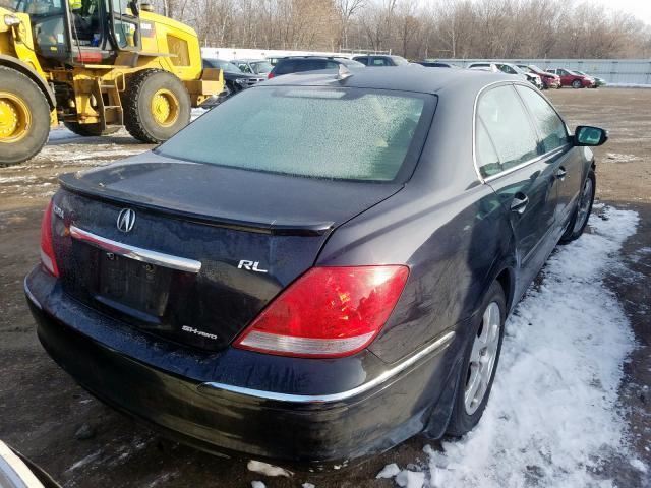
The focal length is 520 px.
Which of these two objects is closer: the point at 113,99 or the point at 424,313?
the point at 424,313

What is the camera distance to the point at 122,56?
30.1ft

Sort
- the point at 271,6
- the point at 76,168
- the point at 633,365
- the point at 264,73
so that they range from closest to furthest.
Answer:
the point at 633,365, the point at 76,168, the point at 264,73, the point at 271,6

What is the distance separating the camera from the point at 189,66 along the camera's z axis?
11.2 metres

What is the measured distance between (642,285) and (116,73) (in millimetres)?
8723

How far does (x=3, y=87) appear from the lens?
7211 millimetres

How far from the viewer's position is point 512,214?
2486mm

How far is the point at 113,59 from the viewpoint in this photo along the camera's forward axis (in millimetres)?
9141

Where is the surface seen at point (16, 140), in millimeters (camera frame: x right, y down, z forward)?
(-4468, -1494, 7531)

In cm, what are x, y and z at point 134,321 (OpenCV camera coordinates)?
(-67, 27, 183)

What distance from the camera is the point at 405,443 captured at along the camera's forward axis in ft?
7.49

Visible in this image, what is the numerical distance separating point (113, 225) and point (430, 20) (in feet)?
277

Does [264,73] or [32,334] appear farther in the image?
[264,73]

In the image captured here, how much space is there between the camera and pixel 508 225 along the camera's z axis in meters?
2.44

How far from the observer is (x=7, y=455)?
115cm

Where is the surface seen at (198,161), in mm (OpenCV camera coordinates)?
(-587, -385, 2414)

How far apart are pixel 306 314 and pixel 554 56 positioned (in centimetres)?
8359

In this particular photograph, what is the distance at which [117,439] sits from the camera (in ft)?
7.48

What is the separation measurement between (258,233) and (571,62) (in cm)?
5898

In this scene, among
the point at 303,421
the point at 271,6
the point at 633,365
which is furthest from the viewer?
the point at 271,6

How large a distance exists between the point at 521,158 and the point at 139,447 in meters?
2.40

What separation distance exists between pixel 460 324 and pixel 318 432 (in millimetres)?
723

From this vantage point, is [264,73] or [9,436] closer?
[9,436]
